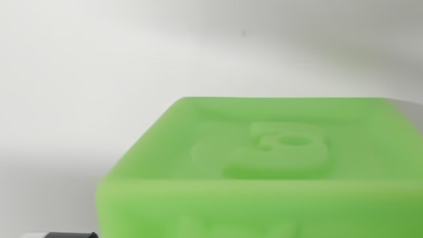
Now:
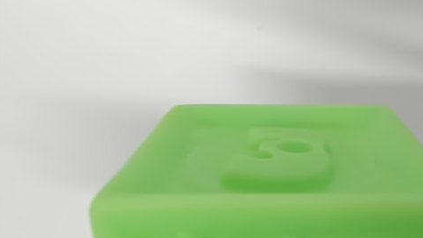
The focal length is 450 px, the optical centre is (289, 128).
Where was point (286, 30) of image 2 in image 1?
[286, 38]
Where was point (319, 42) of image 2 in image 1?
[338, 56]
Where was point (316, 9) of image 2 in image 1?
[335, 4]
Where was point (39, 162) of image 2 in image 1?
out of view
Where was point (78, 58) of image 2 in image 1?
out of view
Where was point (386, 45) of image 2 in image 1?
out of view
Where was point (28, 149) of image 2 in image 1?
out of view
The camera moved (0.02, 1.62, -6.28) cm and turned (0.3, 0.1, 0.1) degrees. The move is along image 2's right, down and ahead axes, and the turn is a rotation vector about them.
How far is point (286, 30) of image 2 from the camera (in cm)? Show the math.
In image 1: (286, 38)
Lens distortion: small
Without the rotation = (286, 38) rotated by (-0.3, -0.1, -0.1) degrees = (285, 40)
Parallax in y = 40 − 30 = 10 px
Pixels from centre = 40 − 128 = -88 px
Depth = (focal length × move down − pixels from centre × move ahead) ÷ parallax = (450 × 1.62 − (-88) × (-6.28)) ÷ 10 = (729 − 552.64) ÷ 10 = 176.36 ÷ 10 = 17.6 cm
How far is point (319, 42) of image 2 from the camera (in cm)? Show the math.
In image 1: (338, 56)
Lens distortion: small
Without the rotation = (338, 56) rotated by (-0.3, -0.1, -0.1) degrees = (337, 58)
Parallax in x = 337 − 319 = 18 px
Pixels from centre = 337 − 289 = 48 px
Depth = (focal length × move right − pixels from centre × move ahead) ÷ parallax = (450 × 0.02 − 48 × (-6.28)) ÷ 18 = (9 − (-301.44)) ÷ 18 = 310.44 ÷ 18 = 17.2 cm
